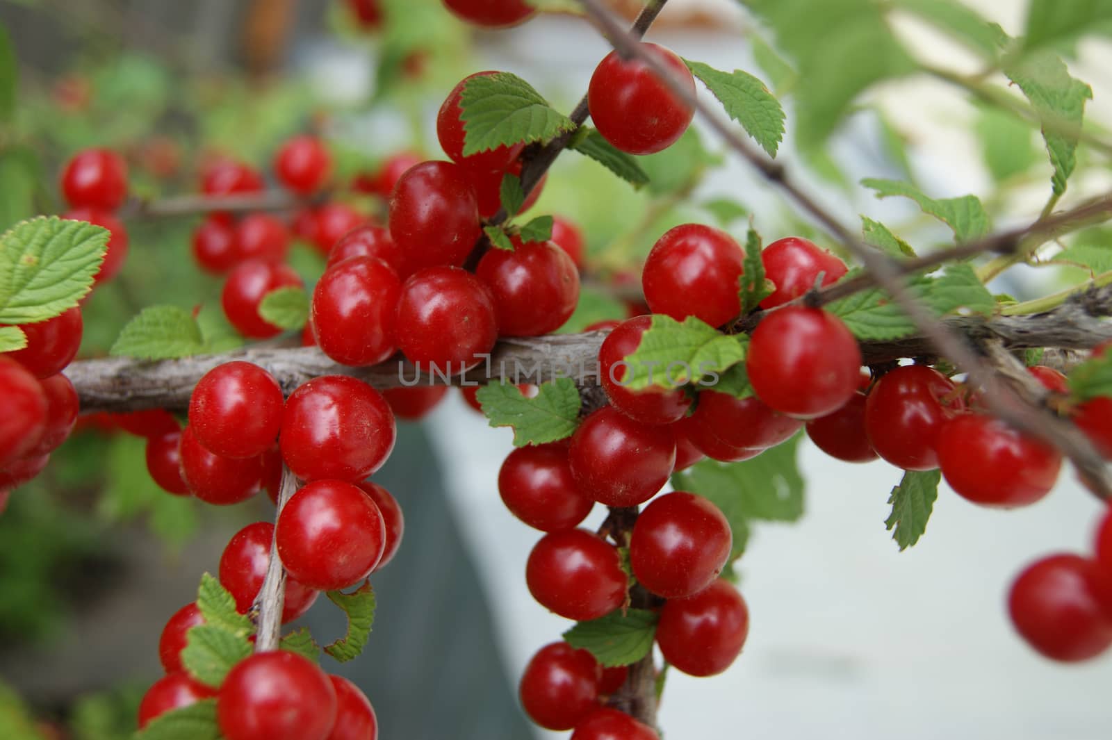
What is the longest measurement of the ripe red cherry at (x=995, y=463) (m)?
Roughly 0.012 metres at its longest.
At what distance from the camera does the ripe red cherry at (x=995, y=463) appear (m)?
The ripe red cherry at (x=995, y=463) sits about 0.096 metres away.
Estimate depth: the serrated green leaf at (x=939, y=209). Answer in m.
Roughly 0.124 metres from the viewpoint.
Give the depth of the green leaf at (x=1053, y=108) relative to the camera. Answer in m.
It's about 0.120 metres away.
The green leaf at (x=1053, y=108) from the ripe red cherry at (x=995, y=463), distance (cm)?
5.1 centimetres or so.
